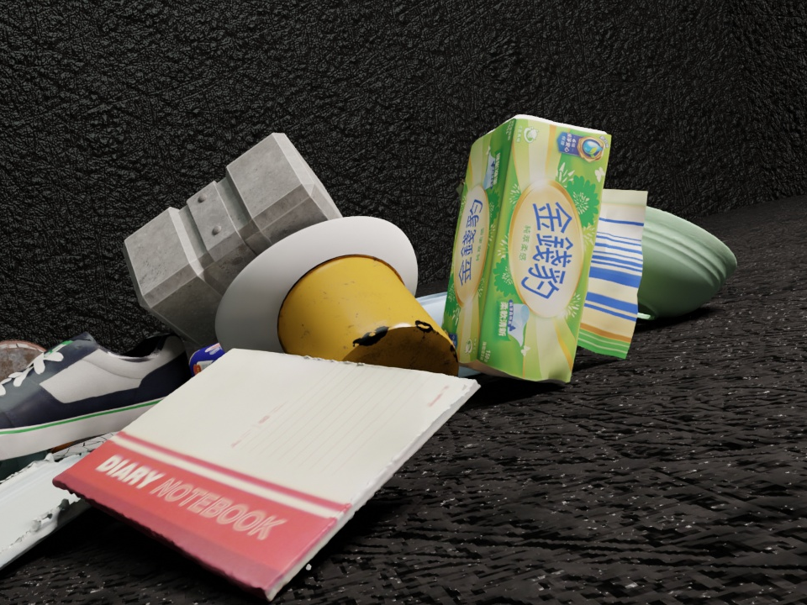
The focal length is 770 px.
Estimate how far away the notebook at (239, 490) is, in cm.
42.0
